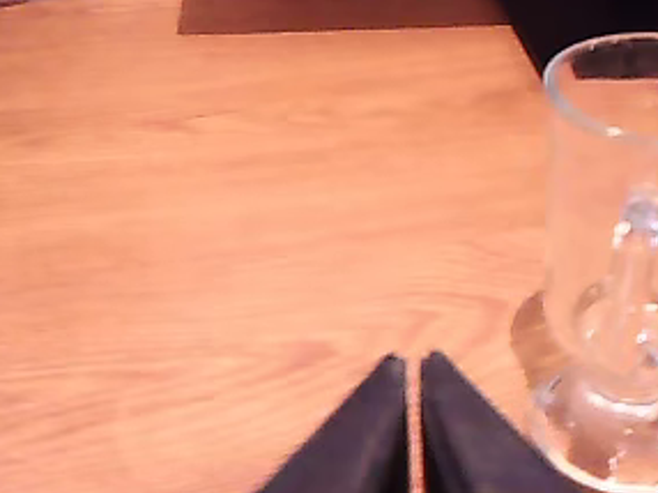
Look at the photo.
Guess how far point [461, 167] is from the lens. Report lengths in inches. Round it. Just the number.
17

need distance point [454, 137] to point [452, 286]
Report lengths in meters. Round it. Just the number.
0.11

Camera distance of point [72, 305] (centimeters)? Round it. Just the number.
35

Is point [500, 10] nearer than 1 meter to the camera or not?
Yes

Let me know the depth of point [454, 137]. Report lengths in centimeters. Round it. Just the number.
45

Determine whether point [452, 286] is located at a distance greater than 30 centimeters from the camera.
Yes

